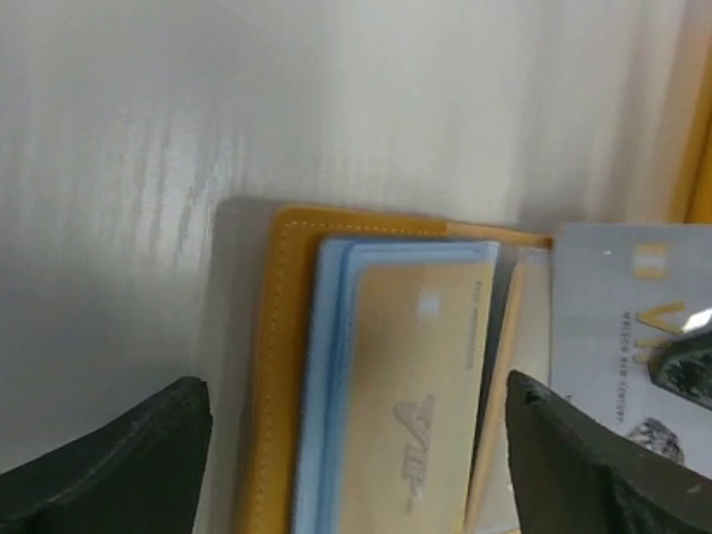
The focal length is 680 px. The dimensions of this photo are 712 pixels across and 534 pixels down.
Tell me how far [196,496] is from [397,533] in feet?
0.208

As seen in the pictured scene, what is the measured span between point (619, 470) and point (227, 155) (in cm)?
9.6

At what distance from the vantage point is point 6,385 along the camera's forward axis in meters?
0.122

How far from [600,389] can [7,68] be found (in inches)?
7.11

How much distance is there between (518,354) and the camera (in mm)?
201

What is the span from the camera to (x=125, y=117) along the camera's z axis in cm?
12.9

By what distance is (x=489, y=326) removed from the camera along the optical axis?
0.636 ft

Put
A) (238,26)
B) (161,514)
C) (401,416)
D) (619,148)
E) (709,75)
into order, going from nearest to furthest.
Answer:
(161,514)
(238,26)
(401,416)
(619,148)
(709,75)

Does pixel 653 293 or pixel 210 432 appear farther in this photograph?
pixel 653 293

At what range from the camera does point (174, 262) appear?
0.457 feet

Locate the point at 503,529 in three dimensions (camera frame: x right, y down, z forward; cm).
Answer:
(4.7, 8.4, 21.1)

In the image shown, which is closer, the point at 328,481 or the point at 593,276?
the point at 328,481

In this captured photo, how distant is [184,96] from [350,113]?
0.041m

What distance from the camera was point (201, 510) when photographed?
0.500 feet

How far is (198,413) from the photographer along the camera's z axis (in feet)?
0.452

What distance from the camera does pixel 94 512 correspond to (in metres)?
0.084

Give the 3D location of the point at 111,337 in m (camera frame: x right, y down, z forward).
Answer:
(-0.049, 0.014, 0.133)

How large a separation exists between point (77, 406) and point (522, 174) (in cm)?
13.7

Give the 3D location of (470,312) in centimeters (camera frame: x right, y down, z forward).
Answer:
(3.0, 1.2, 18.1)

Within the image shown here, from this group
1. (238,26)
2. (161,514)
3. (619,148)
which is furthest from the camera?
(619,148)

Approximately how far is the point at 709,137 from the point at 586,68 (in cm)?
8.4

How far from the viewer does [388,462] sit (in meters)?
0.168
